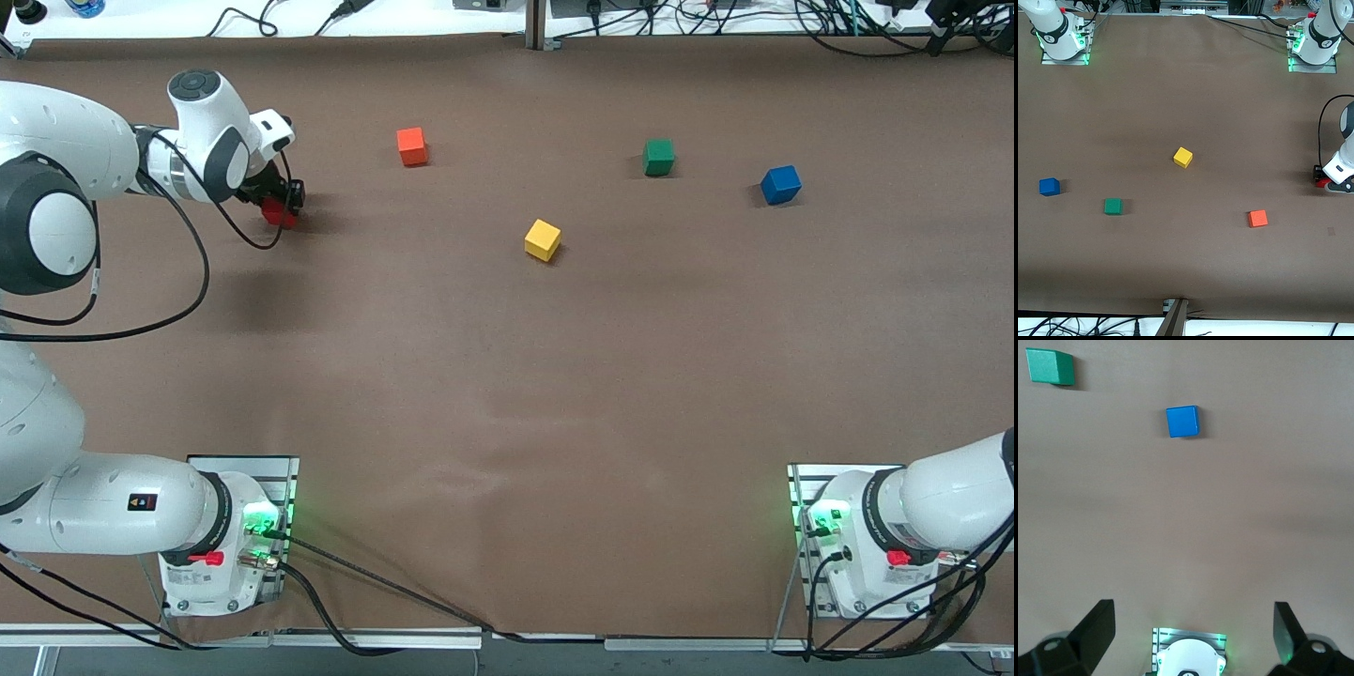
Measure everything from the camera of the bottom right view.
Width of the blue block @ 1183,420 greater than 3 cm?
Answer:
yes
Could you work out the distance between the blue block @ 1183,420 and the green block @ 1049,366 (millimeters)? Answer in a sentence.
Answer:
The segment joining the blue block @ 1183,420 and the green block @ 1049,366 has a length of 233 mm.
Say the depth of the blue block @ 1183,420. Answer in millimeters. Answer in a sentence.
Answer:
Relative to the camera, the blue block @ 1183,420 sits at a depth of 469 mm.
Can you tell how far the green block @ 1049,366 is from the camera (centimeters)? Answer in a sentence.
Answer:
Along the camera's viewing axis, the green block @ 1049,366 is 44.0 cm out.
